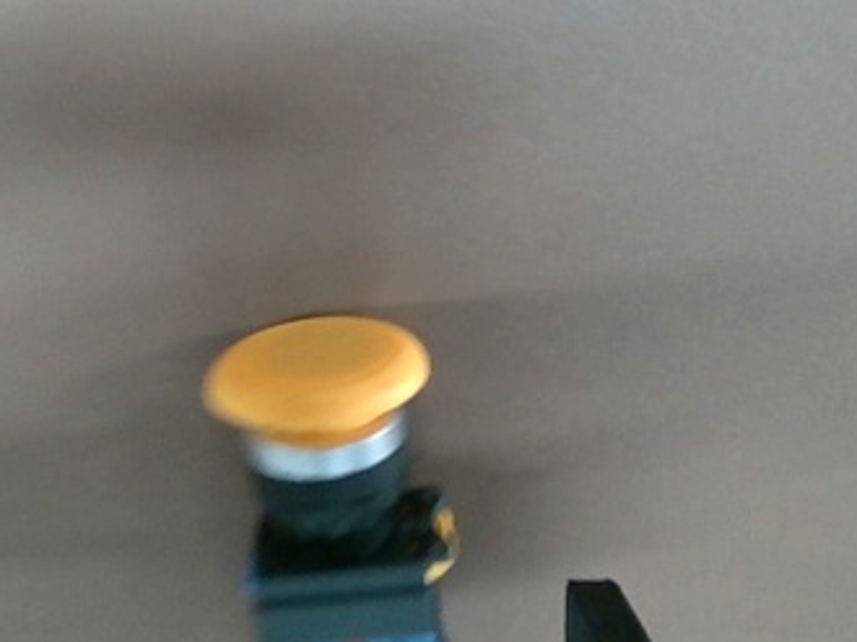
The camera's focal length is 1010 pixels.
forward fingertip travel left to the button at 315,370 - 2 centimeters.
